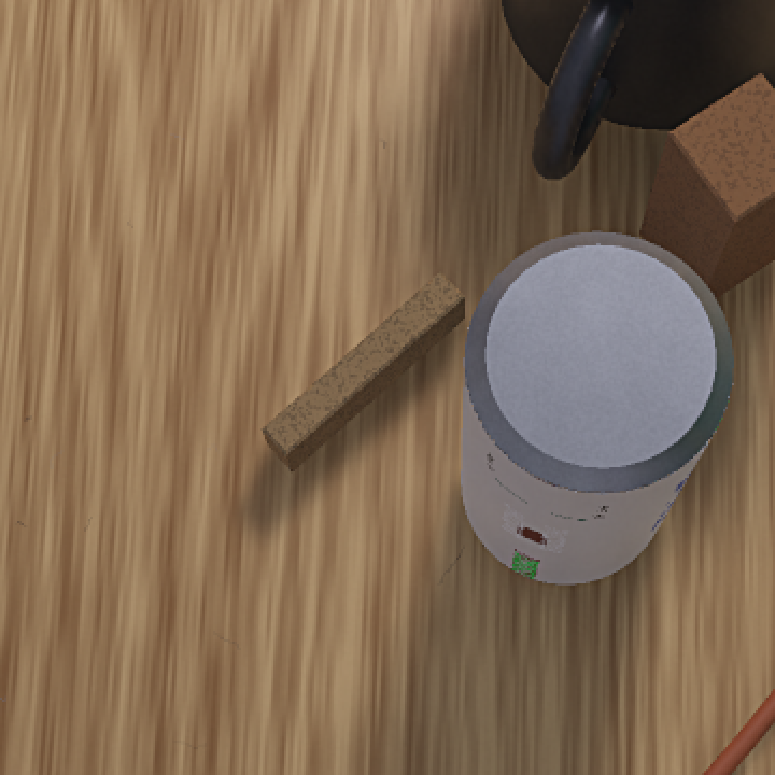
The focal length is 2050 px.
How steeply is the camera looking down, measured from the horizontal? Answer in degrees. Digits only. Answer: 76
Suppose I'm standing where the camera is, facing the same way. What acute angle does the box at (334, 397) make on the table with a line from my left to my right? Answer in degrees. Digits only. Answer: 42
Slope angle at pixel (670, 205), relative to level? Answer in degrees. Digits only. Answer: 90
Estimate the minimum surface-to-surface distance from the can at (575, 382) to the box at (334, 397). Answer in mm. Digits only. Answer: 23
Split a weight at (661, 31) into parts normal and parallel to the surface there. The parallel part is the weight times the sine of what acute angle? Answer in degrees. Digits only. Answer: 90
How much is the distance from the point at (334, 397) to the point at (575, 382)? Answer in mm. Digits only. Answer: 126
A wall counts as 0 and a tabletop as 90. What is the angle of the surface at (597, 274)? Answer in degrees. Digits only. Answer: 90
